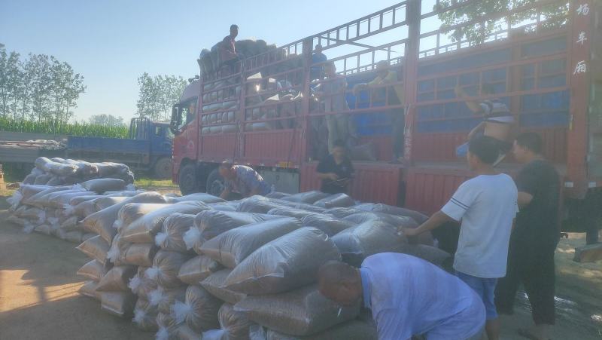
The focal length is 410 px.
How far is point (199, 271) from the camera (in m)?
2.699
